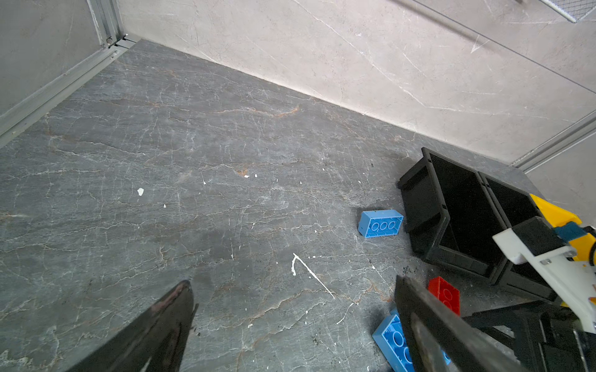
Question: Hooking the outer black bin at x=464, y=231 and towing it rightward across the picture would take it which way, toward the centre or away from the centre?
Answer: Away from the centre.

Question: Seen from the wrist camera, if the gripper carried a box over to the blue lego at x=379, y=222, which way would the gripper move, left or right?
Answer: Right.

